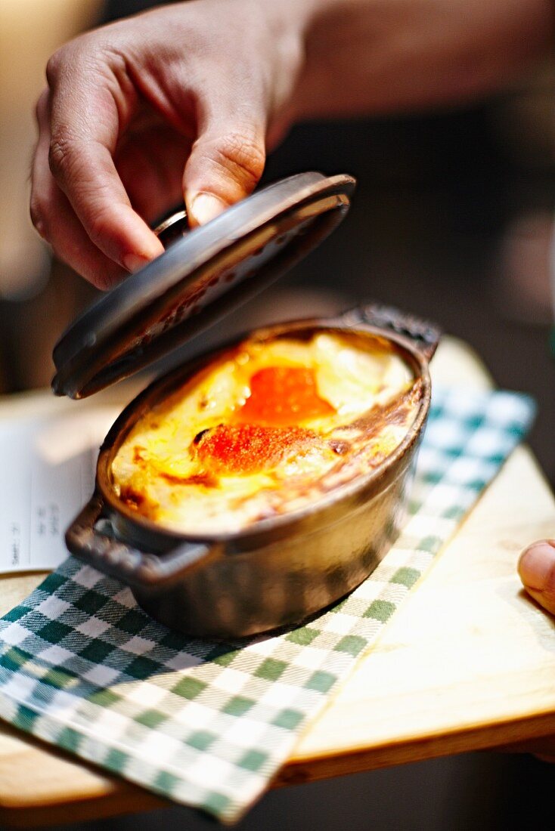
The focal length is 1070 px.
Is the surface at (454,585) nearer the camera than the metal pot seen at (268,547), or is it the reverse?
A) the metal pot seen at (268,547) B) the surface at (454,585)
A
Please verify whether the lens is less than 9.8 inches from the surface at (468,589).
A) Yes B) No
B
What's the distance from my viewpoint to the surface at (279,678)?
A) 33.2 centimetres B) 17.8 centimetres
A
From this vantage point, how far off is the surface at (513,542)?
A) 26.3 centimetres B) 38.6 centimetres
B
